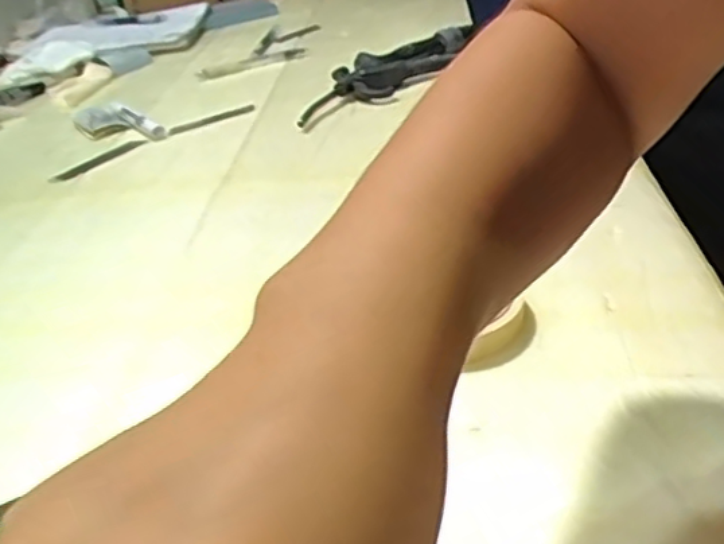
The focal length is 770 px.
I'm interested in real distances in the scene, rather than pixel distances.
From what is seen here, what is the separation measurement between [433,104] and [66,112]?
2.153ft

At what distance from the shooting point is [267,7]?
1046 mm

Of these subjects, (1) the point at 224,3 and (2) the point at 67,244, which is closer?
(2) the point at 67,244

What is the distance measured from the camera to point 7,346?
43.7 centimetres

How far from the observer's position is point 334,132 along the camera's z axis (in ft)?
2.311

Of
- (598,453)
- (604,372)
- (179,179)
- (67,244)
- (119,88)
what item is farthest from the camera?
(119,88)

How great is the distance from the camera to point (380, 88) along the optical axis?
0.747 m

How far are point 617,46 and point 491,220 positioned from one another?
4.00 inches

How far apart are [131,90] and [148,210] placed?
32.9 cm

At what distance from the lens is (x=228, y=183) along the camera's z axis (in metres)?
0.603

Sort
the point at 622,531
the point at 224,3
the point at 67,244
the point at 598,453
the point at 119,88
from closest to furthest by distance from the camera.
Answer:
the point at 622,531 < the point at 598,453 < the point at 67,244 < the point at 119,88 < the point at 224,3

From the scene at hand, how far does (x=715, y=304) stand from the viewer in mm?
422

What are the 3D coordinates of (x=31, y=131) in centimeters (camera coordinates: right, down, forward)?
(-32.7, -13.9, 76.1)

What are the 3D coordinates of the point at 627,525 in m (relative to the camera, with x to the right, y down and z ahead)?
(0.104, 0.099, 0.300)

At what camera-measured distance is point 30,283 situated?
0.494 m

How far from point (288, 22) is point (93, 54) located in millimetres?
243

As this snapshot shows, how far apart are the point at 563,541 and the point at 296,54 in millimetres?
699

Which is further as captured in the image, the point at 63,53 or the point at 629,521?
the point at 63,53

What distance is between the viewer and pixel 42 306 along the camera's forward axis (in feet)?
1.545

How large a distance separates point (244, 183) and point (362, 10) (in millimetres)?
492

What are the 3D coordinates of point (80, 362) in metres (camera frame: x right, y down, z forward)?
(-0.155, 0.050, 0.423)

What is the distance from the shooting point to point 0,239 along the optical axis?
56.4cm

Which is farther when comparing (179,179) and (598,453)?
(179,179)
